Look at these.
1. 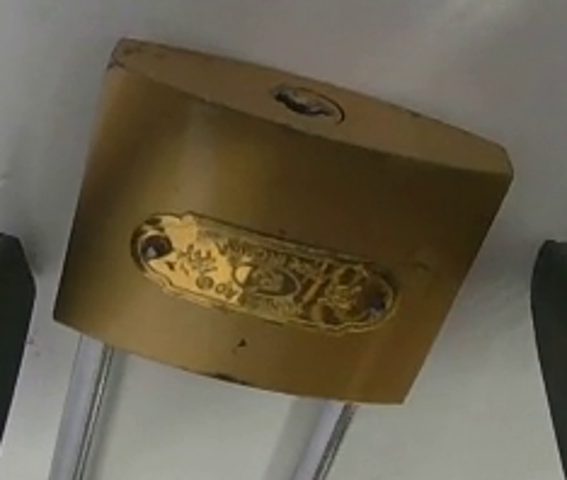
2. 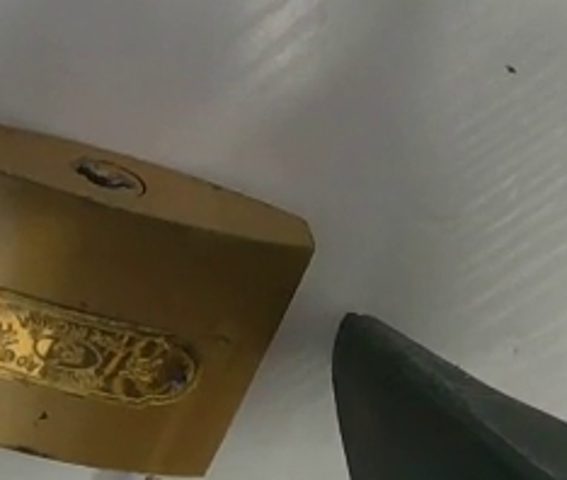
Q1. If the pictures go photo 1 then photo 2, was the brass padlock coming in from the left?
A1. no

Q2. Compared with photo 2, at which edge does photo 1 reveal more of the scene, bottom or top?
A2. bottom

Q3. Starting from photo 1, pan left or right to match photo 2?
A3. right

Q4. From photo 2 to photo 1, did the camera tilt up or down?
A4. down

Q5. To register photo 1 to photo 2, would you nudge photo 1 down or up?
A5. down

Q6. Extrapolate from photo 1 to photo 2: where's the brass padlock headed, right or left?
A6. left

